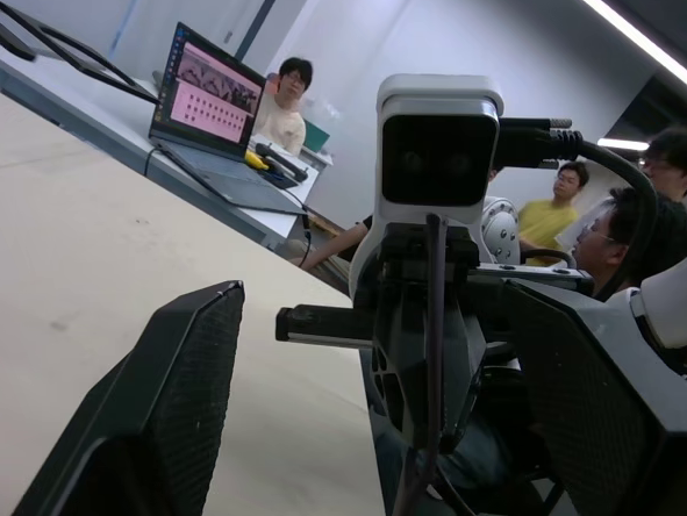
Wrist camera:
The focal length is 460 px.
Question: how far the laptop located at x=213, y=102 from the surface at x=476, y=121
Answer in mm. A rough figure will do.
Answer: 948 millimeters

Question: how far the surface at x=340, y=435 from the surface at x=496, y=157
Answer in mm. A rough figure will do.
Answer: 268 millimeters

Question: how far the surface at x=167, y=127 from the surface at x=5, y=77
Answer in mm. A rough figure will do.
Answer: 311 millimeters

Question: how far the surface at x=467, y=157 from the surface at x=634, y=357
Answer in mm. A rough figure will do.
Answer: 119 millimeters

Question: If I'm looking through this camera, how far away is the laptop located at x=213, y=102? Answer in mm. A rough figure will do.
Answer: 998 millimeters

